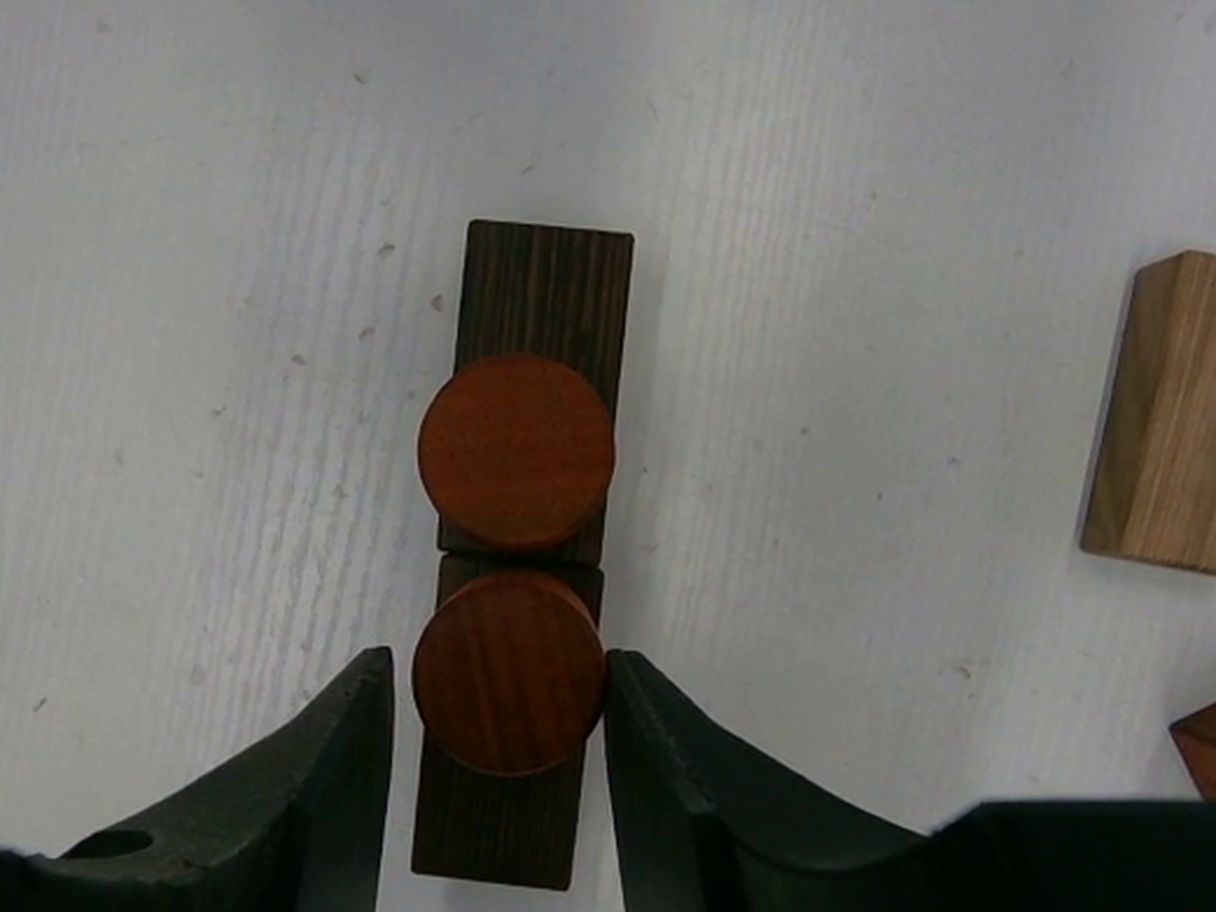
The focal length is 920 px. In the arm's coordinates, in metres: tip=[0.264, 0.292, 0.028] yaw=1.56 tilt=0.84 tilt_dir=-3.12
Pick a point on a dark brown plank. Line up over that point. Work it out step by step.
Dark brown plank: at (486, 826)
Where the gripper would land: (505, 647)
Error right in the picture: about -0.004 m
Error up in the picture: about -0.034 m
Picture right, in the arm's axes = (cos(yaw), sin(yaw)) = (cos(1.56), sin(1.56)) = (0.011, 1.000)
Picture up, in the arm's axes = (-sin(yaw), cos(yaw)) = (-1.000, 0.011)
Move = error right * picture right + error up * picture up = -0.004 * (0.011, 1.000) + (-0.034) * (-1.000, 0.011) = (0.034, -0.004) m
New position = tip + move = (0.264, 0.292) + (0.034, -0.004) = (0.298, 0.288) m
Distance to move = sqrt(0.034^2 + (-0.004)^2) = 0.034 m
Lined up before moving (within 0.02 m)? 0.034 >= 0.02, so no
